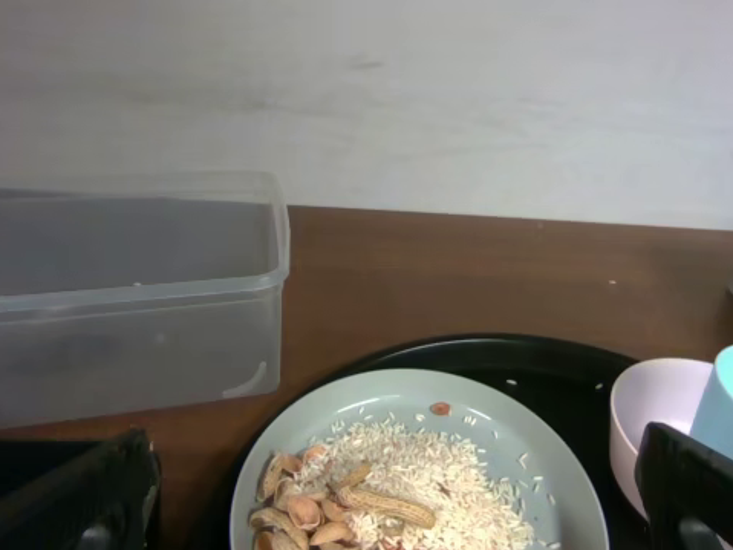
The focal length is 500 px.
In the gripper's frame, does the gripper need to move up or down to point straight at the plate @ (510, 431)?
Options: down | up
down
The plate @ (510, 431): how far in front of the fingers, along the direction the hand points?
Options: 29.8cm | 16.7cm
16.7cm
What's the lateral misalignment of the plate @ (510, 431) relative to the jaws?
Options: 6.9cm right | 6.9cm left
6.9cm right
